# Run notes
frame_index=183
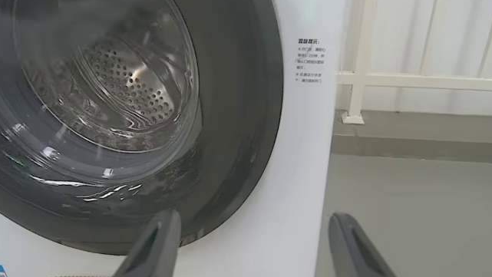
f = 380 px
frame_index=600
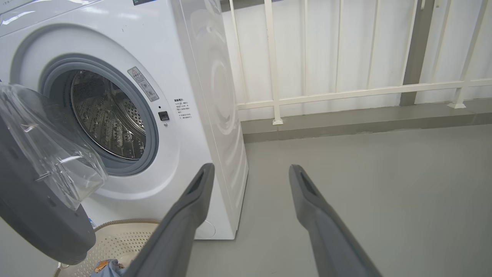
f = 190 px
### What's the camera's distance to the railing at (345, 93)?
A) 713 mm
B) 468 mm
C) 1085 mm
C

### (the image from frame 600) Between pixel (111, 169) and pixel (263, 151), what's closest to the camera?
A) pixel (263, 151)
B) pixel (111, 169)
B

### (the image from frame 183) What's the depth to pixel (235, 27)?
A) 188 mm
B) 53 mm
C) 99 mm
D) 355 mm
D

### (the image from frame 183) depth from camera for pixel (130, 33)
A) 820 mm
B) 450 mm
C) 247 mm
B

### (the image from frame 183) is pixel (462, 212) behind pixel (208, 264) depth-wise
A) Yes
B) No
A

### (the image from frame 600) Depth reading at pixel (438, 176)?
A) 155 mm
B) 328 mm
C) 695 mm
C

